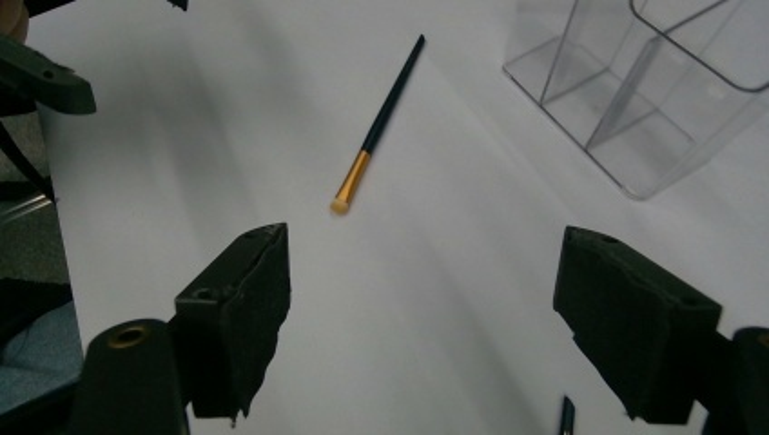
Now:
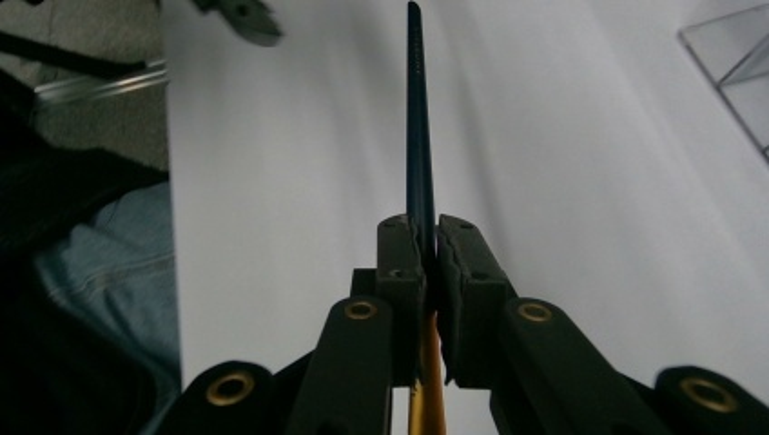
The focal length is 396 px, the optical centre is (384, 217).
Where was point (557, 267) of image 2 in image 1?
[446, 288]
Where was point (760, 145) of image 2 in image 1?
[581, 145]
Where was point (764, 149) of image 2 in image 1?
[585, 147]
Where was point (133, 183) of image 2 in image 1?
[45, 306]
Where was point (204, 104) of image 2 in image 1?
[98, 214]
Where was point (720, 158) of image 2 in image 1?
[556, 162]
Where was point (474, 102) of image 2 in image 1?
[348, 159]
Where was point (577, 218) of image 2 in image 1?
[454, 240]
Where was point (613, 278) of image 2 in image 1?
[494, 285]
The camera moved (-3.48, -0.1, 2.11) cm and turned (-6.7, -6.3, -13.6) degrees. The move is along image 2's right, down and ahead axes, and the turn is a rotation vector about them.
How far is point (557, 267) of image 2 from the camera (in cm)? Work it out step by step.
Match in image 1: (446, 288)
Lens distortion: small
With the camera's turn undone = (446, 288) rotated by (6.7, 6.3, 13.6) degrees = (477, 260)
Parallax in x = 477 - 557 = -80 px
Pixels from centre = 477 - 384 = 93 px
Depth = (focal length · move right - pixels from centre · move ahead) / parallax = (396 · (-3.48) - 93 · 2.11) / (-80) = (-1378.08 - 196.23) / (-80) = -1574.31 / (-80) = 19.7 cm
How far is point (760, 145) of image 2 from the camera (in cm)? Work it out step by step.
Match in image 1: (581, 145)
Lens distortion: small
With the camera's turn undone = (581, 145) rotated by (6.7, 6.3, 13.6) degrees = (662, 149)
Parallax in x = 662 - 760 = -98 px
Pixels from centre = 662 - 384 = 278 px
Depth = (focal length · move right - pixels from centre · move ahead) / parallax = (396 · (-3.48) - 278 · 2.11) / (-98) = (-1378.08 - 586.58) / (-98) = -1964.66 / (-98) = 20.0 cm
